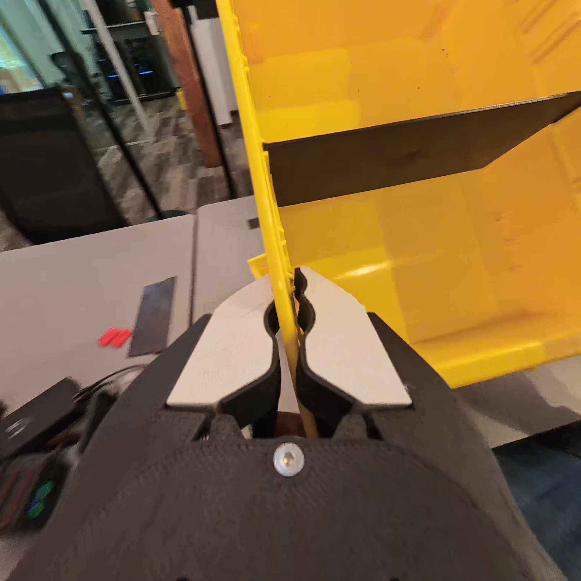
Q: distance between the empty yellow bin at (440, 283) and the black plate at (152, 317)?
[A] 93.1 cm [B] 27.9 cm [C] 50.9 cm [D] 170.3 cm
[C] 50.9 cm
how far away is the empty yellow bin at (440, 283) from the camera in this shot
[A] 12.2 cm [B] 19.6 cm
[B] 19.6 cm
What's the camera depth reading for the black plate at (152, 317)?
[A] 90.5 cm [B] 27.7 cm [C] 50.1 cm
[C] 50.1 cm
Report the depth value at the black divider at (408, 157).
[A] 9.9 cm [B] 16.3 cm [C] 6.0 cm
[B] 16.3 cm
